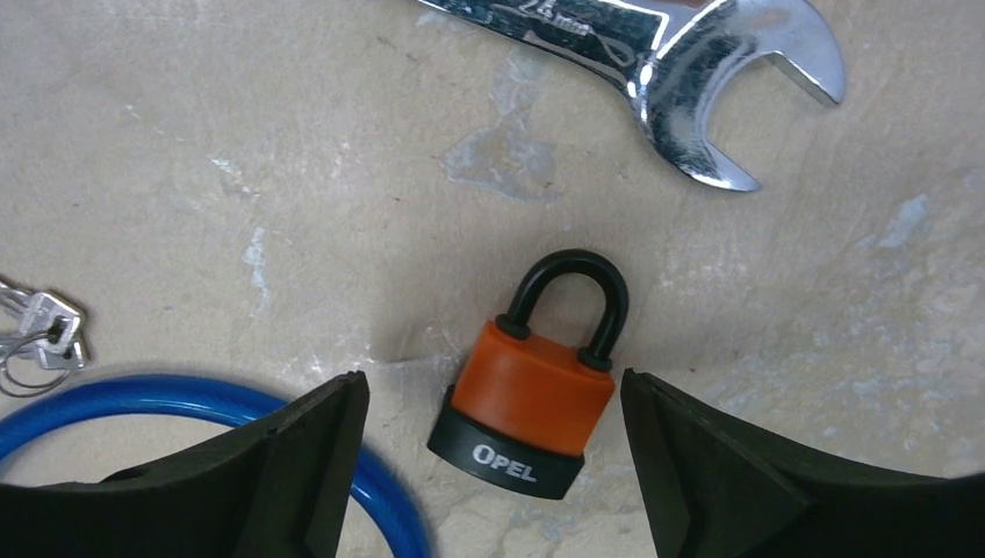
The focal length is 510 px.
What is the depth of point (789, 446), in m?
0.087
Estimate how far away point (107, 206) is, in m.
0.150
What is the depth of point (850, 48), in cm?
12.5
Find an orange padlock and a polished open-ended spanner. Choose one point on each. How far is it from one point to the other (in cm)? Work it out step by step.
Orange padlock: at (527, 395), depth ≈ 14.0 cm
Polished open-ended spanner: at (668, 47), depth ≈ 12.1 cm
Difference across the image ≈ 9.4 cm
Depth difference = 14.0 - 12.1 = 1.9 cm
Distance = √(difference across the image² + depth difference²) = √(9.4² + 1.9²) = 9.6 cm
